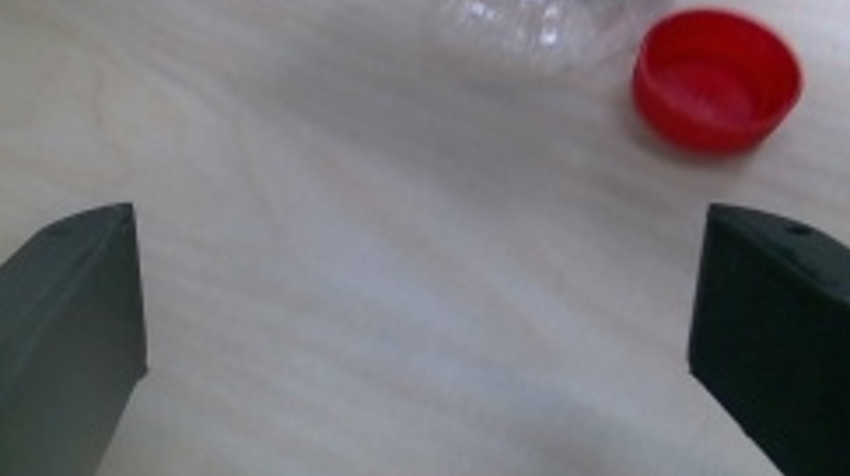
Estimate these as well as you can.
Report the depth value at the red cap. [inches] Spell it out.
Seven inches

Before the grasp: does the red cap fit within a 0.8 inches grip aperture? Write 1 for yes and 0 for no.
0

